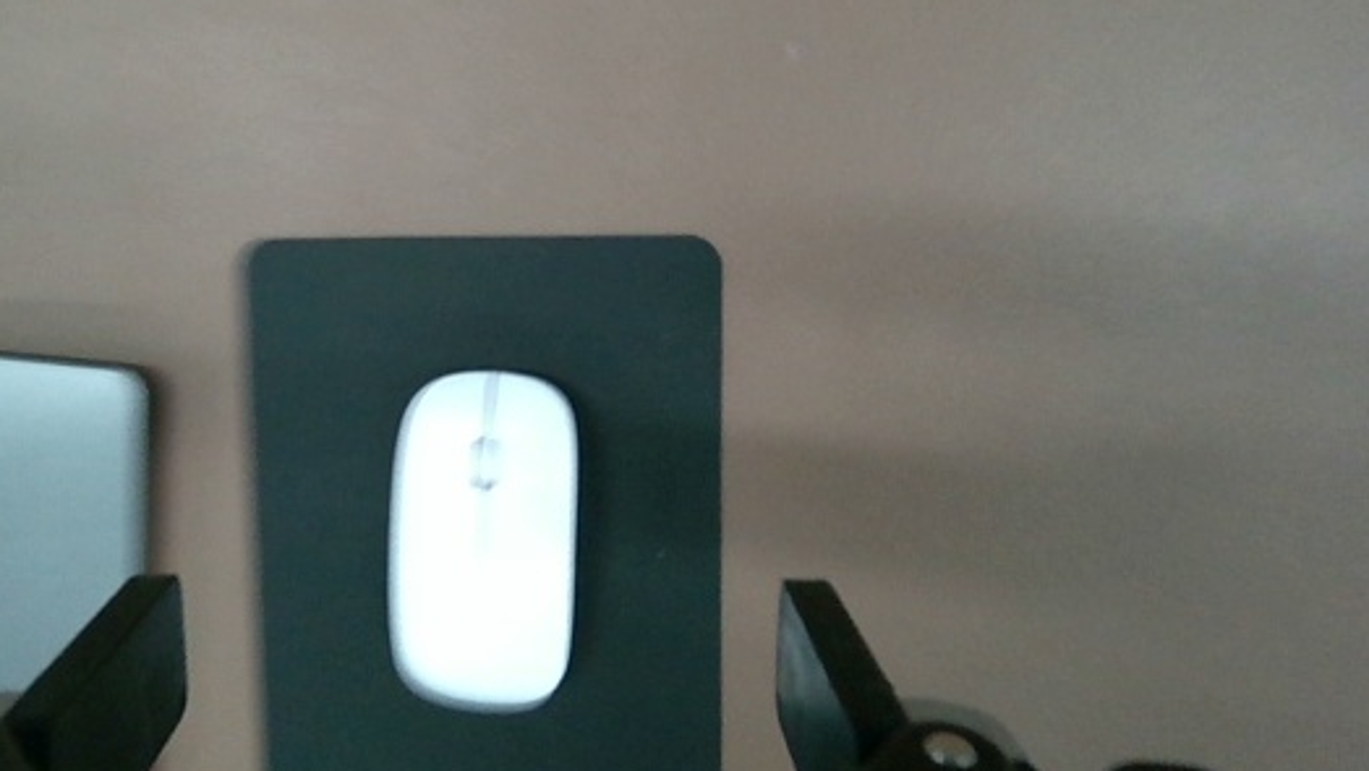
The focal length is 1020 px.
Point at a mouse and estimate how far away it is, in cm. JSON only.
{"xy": [482, 537], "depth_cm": 32.5}
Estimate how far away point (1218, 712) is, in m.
0.320
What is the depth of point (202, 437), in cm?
35.2
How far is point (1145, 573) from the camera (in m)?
0.319
